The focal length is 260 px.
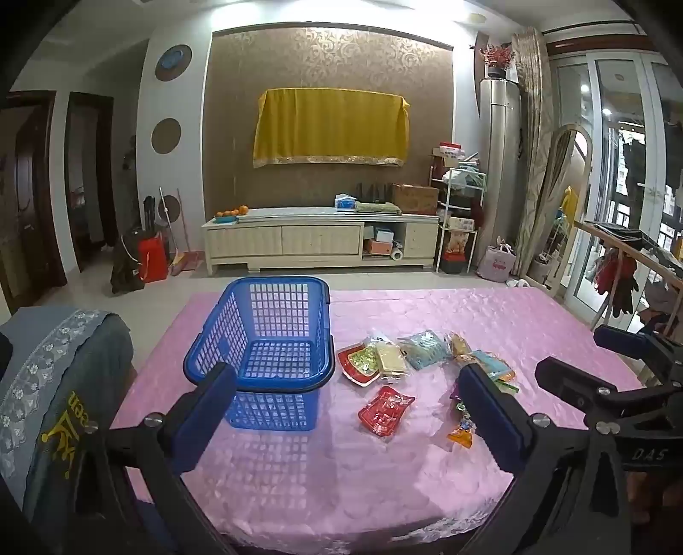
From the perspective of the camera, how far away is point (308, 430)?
0.931 ft

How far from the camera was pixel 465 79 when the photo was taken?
1.391 m

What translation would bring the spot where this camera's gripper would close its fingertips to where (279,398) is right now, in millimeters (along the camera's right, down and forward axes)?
(-65, 75, 103)

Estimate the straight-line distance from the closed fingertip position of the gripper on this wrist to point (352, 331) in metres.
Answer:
0.357

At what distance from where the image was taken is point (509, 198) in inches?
60.55

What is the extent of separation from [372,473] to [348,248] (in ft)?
4.861

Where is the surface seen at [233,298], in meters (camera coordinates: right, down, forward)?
(-0.177, 0.019, 0.384)

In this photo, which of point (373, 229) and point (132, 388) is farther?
point (373, 229)

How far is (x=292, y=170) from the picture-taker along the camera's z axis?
1657 millimetres

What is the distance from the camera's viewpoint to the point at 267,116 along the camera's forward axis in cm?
138.7

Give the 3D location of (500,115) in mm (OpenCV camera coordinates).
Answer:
(1080, -1190, 1295)

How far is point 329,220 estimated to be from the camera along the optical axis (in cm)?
154.4

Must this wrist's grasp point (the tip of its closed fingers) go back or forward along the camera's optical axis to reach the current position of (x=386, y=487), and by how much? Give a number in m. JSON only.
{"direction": "forward", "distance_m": 0.087}

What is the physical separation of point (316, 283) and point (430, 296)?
329mm

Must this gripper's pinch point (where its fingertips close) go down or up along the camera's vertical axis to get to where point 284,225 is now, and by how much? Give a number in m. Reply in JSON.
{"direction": "up", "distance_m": 0.398}

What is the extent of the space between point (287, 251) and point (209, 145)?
98.5 centimetres

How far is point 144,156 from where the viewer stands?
1.338 m

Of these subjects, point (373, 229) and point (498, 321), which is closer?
point (498, 321)

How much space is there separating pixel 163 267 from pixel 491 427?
6.346 ft

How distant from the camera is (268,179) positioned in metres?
1.659

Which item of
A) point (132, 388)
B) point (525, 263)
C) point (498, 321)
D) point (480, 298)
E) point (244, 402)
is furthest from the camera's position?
point (525, 263)

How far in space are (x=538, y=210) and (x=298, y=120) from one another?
1.846 m

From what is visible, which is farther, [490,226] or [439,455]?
[490,226]

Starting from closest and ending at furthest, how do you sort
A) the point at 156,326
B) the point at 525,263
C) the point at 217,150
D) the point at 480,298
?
the point at 480,298 < the point at 156,326 < the point at 217,150 < the point at 525,263

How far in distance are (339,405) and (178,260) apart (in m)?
1.799

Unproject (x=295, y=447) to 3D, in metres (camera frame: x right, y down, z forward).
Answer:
(-0.059, 0.189, 0.261)

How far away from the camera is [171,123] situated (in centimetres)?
128.2
